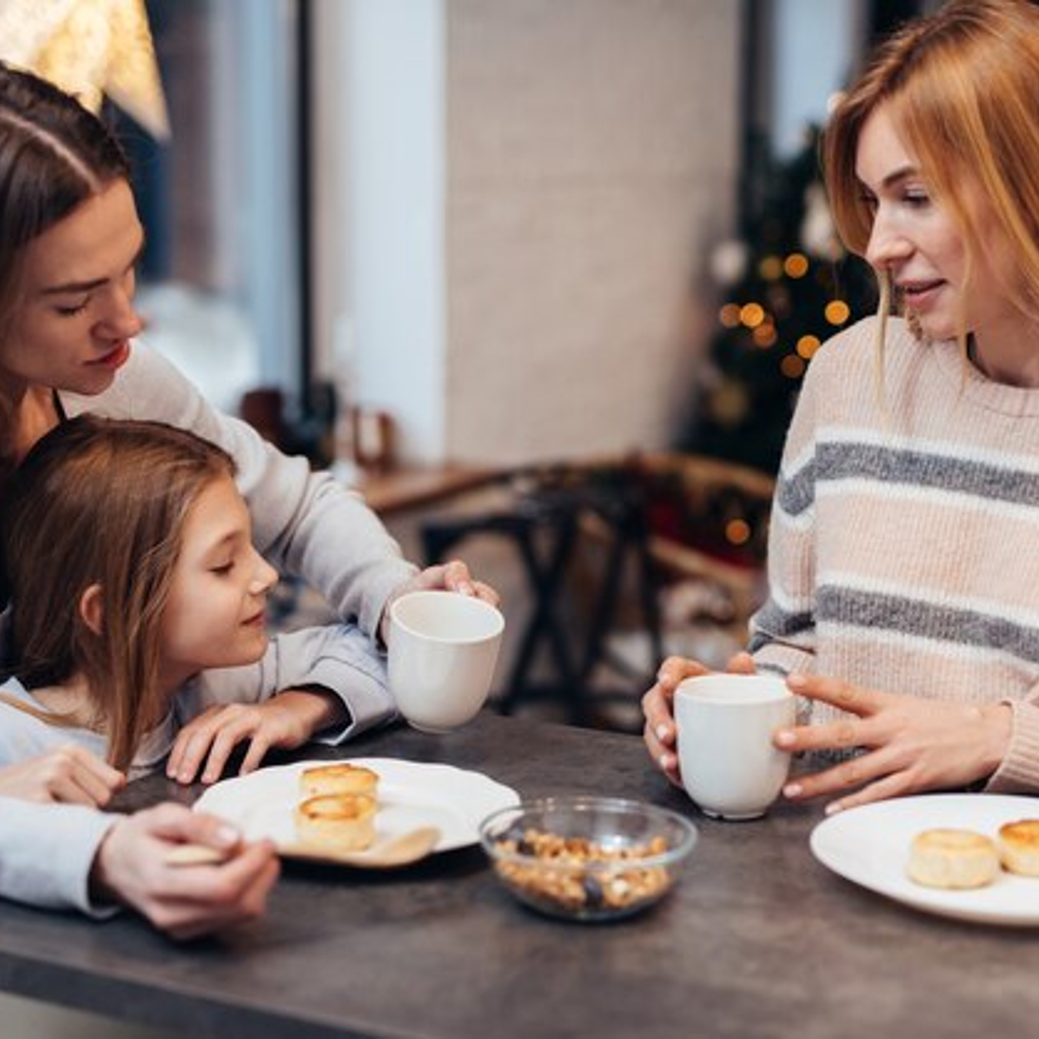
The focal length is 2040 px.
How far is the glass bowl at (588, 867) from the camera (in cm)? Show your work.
Edge pixels: (480, 841), (696, 841)
Actual size: about 14.7 cm
Size in pixels = 696 - 480 = 216 px
Distance = focal length * actual size / size in pixels = 2040 * 14.7 / 216 = 138.8 cm
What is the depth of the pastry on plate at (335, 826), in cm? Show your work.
Edge pixels: (294, 822), (375, 822)
Actual size: about 5.6 cm
Size in pixels = 375 - 294 = 81 px
Distance = focal length * actual size / size in pixels = 2040 * 5.6 / 81 = 141.0 cm
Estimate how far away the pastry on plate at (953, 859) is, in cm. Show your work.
Edge pixels: (907, 860), (1000, 860)
Actual size: about 6.3 cm
Size in pixels = 1000 - 907 = 93 px
Distance = focal length * actual size / size in pixels = 2040 * 6.3 / 93 = 138.2 cm
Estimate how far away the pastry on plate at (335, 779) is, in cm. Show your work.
Edge pixels: (299, 779), (379, 778)
Actual size: about 6.0 cm
Size in pixels = sqrt((379 - 299)^2 + (779 - 778)^2) = 80 px
Distance = focal length * actual size / size in pixels = 2040 * 6.0 / 80 = 153.0 cm
